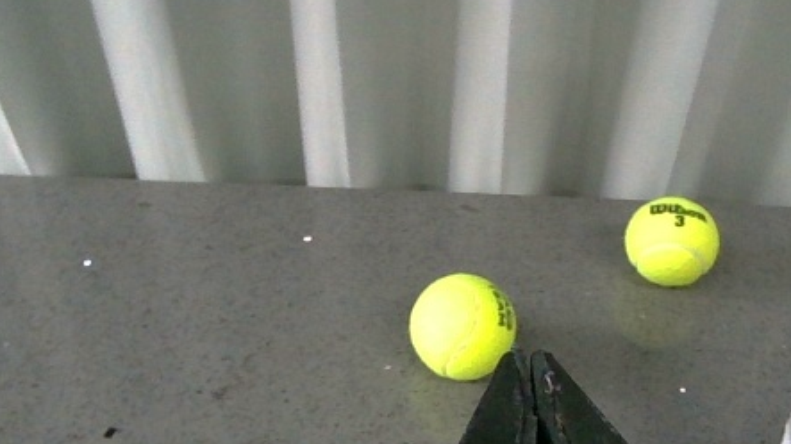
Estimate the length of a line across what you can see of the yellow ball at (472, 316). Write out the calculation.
Physical size ~ 6.4 cm
Endpoints: (426, 363), (499, 290)
Apparent size = sqrt((499 - 426)**2 + (363 - 290)**2) = 103 px
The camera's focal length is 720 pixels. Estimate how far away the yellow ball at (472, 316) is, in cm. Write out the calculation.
Distance from the camera = focal length * physical size / apparent size = 720 * 6.4 / 103 = 44.7 cm
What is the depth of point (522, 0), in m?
0.549
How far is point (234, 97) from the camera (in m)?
0.639
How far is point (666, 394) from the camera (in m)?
0.465
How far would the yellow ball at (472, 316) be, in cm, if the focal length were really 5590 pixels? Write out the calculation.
Distance from the camera = focal length * physical size / apparent size = 5590 * 6.4 / 103 = 347.3 cm
